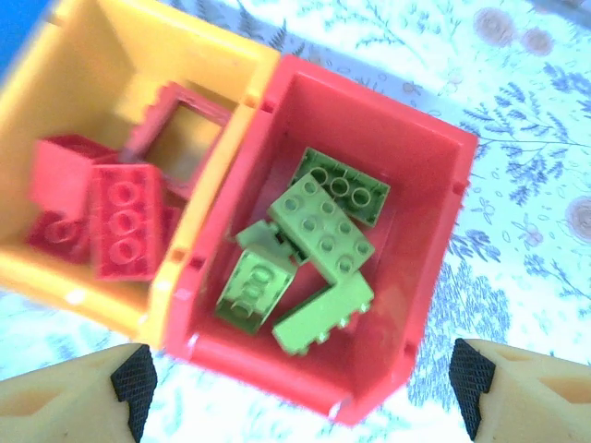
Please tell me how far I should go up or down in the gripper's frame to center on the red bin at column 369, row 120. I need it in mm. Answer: 36 millimetres up
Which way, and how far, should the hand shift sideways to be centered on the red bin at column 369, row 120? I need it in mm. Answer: 42 millimetres to the right
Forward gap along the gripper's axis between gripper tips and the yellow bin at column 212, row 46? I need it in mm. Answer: 152 millimetres
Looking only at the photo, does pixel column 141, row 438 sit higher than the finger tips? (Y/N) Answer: N
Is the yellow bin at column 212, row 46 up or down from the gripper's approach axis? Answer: up
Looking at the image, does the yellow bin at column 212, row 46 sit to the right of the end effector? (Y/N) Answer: N
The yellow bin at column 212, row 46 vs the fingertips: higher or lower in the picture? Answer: higher
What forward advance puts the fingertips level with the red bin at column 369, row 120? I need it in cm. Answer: 14.6 centimetres
